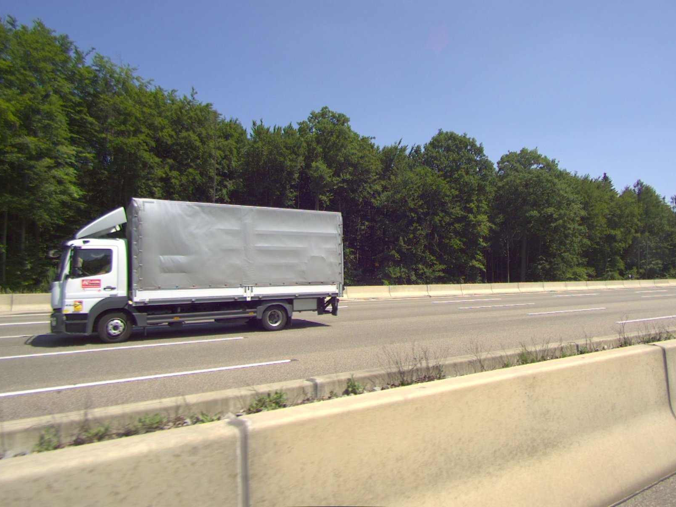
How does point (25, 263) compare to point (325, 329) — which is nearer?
point (325, 329)

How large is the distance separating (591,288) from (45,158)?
1940 inches

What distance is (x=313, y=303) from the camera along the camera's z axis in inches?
517

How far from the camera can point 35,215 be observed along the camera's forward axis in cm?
4032

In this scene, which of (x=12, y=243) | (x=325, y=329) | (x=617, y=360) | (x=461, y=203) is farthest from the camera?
(x=461, y=203)

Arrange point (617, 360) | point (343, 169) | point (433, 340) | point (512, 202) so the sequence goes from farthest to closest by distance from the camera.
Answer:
point (512, 202) → point (343, 169) → point (433, 340) → point (617, 360)

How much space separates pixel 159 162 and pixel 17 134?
51.4ft

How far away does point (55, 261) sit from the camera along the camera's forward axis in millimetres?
46090

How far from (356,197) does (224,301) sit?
177 feet

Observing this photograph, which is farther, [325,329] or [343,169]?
[343,169]

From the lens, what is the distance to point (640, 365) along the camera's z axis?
128 inches

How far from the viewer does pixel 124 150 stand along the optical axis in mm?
47840

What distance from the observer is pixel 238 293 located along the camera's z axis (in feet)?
39.1

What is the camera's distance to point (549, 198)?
63.4m

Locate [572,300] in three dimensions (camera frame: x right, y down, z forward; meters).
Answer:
(12.56, 2.43, 22.21)

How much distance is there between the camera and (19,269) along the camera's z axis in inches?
1753

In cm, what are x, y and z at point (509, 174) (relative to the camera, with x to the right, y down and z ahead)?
(2735, -1210, 6642)

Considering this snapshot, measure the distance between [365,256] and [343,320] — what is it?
2201mm

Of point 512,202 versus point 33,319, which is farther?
point 512,202

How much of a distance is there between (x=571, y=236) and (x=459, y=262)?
58.8ft

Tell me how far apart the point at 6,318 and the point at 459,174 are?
59015 millimetres

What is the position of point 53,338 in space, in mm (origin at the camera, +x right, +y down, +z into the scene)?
(-7090, 2037, 10370)

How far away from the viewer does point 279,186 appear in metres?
57.7
